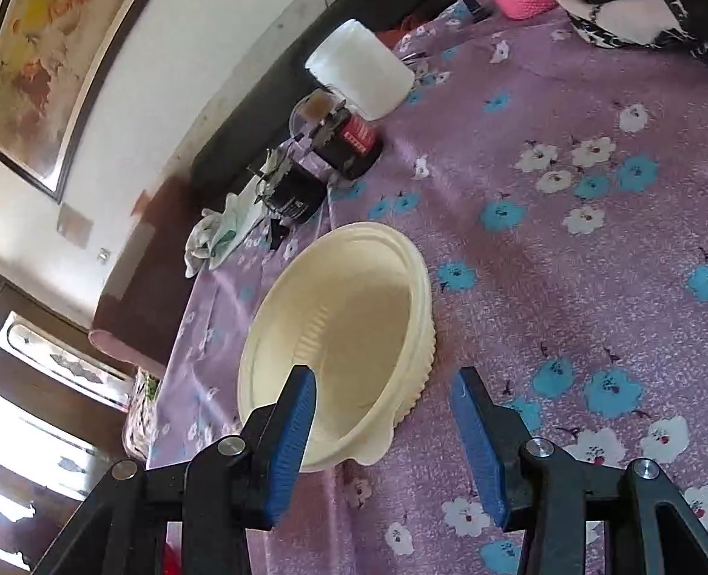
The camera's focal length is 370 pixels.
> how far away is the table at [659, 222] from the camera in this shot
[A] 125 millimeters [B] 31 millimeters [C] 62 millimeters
[A] 125 millimeters
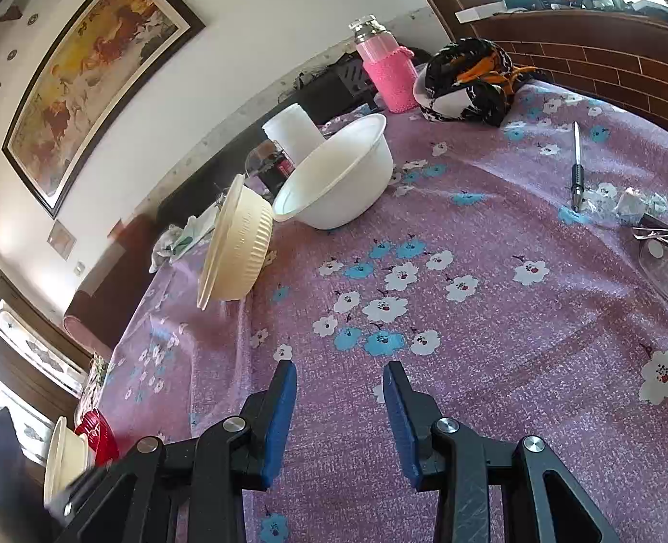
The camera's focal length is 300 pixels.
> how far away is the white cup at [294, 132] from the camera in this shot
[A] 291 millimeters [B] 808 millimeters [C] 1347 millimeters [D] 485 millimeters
[D] 485 millimeters
